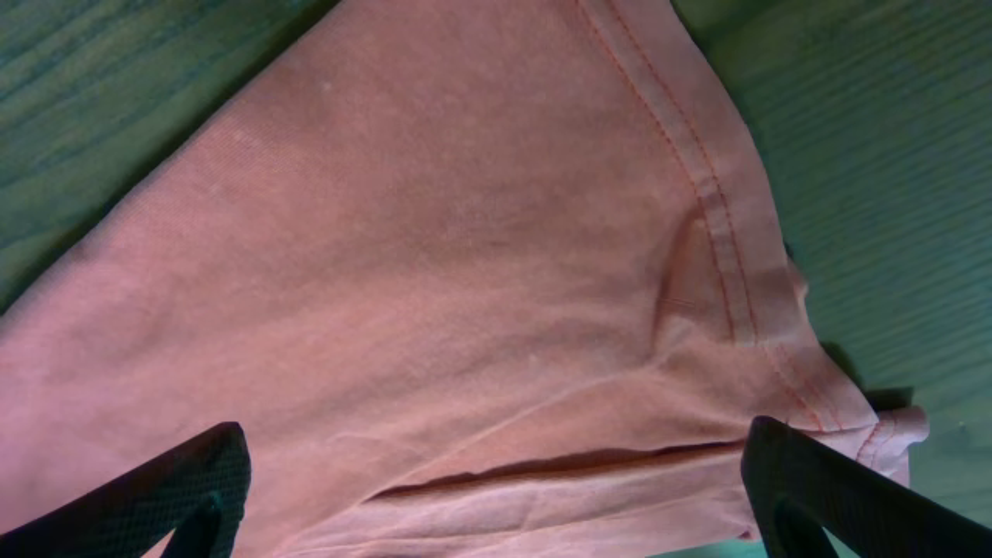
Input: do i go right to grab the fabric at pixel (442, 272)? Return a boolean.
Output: False
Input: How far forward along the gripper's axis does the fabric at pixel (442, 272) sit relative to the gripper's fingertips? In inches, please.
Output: 3.0
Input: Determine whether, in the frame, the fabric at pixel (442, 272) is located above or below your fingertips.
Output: Above
